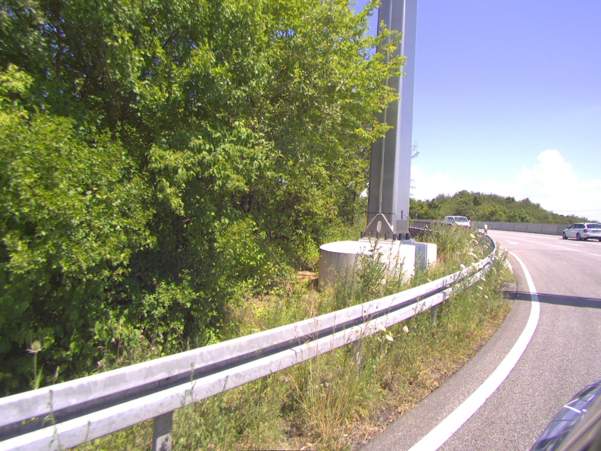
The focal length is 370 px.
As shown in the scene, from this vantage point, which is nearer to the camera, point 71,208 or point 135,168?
point 71,208

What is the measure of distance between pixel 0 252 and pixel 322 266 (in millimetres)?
5939

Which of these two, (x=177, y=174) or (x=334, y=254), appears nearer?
(x=177, y=174)

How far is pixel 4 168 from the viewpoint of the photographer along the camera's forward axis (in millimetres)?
2643

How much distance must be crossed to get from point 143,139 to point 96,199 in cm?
260

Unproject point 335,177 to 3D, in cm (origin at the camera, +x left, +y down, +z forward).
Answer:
(-141, -187, 1532)

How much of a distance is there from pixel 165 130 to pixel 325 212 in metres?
9.37

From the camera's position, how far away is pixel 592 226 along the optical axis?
31.7m

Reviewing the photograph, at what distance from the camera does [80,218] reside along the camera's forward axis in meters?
3.04

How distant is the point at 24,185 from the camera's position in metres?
2.58

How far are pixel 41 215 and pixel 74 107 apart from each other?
1.82 meters

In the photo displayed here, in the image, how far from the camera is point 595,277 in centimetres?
1079

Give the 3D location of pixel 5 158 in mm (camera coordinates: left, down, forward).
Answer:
(1980, -432, 2372)

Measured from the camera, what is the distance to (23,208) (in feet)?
8.51

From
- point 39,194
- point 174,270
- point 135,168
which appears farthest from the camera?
point 174,270

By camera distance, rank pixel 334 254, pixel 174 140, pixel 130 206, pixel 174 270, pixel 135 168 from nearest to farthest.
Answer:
1. pixel 130 206
2. pixel 135 168
3. pixel 174 140
4. pixel 174 270
5. pixel 334 254

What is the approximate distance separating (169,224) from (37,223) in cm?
246

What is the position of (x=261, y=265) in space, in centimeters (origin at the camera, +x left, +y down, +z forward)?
(79, 77, 737)

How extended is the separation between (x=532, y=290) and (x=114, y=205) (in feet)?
29.9

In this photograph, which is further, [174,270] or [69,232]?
[174,270]

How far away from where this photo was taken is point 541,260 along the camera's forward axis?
1478cm

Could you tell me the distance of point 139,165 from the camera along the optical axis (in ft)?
12.2

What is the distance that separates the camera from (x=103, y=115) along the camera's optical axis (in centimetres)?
402
